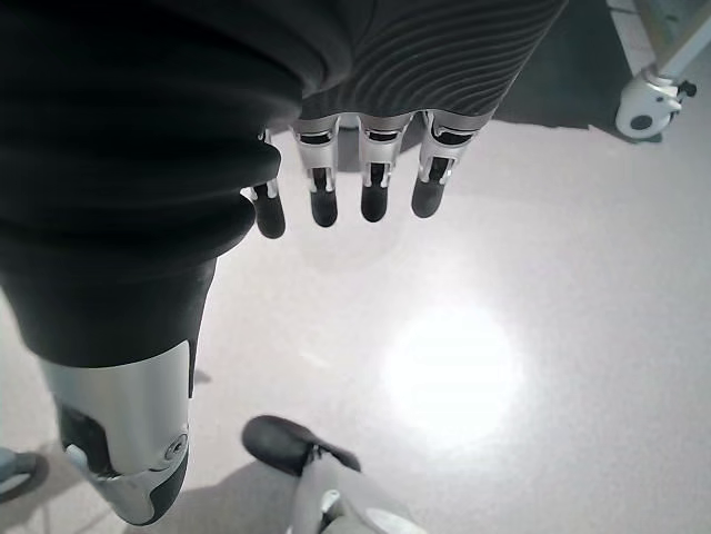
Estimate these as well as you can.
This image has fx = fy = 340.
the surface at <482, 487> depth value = 51.0 cm
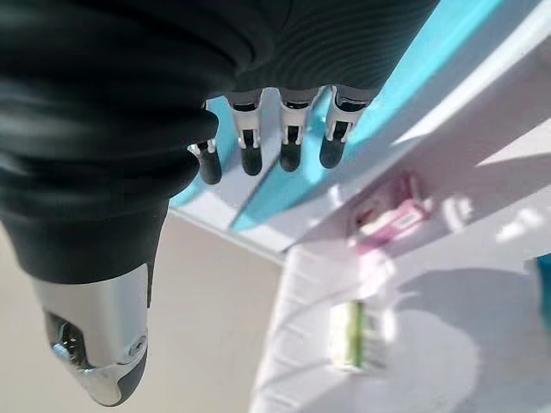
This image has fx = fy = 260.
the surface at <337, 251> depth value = 33.1 cm
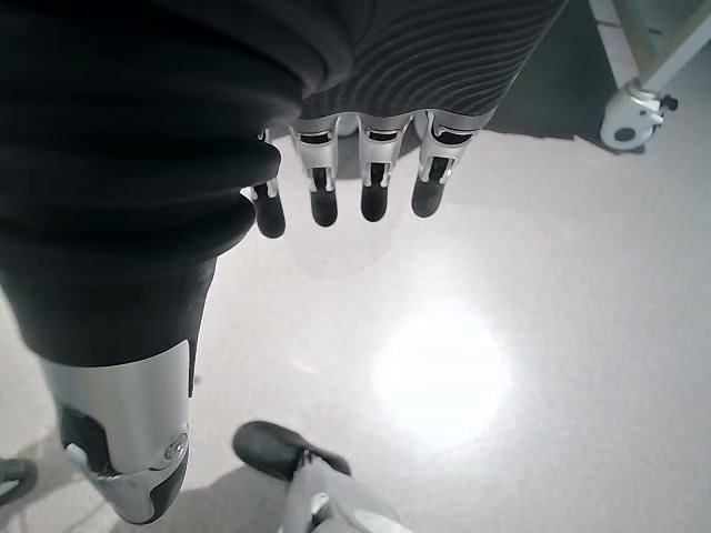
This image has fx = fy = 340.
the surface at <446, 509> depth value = 51.2 cm
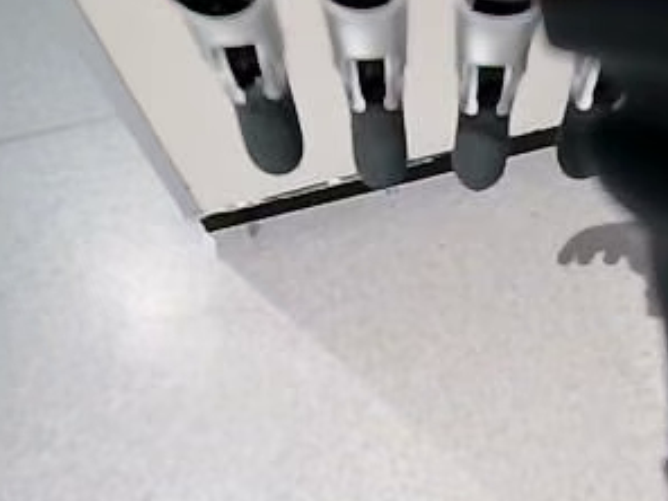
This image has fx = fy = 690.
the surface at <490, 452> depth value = 47.3 cm
